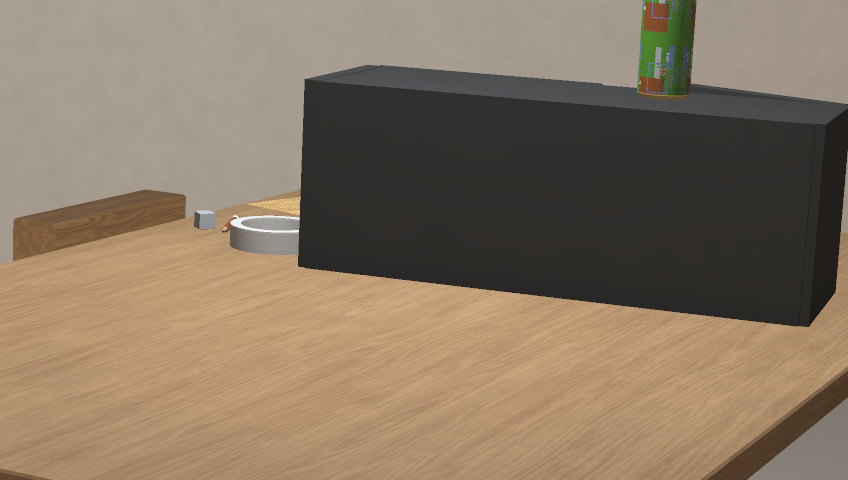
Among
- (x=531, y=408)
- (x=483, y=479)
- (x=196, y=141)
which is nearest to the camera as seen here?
(x=483, y=479)

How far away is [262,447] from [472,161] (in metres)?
0.615

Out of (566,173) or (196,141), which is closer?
(566,173)

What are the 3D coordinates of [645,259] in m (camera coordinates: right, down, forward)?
(0.213, 0.019, 1.964)

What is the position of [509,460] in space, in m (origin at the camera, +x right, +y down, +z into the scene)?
(0.061, 0.157, 1.455)

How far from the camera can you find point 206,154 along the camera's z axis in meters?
5.076

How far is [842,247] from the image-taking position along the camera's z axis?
2.344 meters

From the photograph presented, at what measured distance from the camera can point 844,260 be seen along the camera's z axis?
2266 mm

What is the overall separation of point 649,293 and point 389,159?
0.292m

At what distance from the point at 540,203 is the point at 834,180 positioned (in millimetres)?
288

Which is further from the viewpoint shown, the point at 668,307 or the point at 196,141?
the point at 196,141

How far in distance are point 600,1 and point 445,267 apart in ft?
10.605

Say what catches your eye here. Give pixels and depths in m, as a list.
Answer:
- block (204, 219): 2.265 m

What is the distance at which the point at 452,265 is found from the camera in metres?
2.031

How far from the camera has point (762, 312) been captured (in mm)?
1935

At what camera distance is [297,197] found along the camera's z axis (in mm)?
2502

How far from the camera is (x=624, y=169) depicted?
1.957 m

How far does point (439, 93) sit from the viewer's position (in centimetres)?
200.7
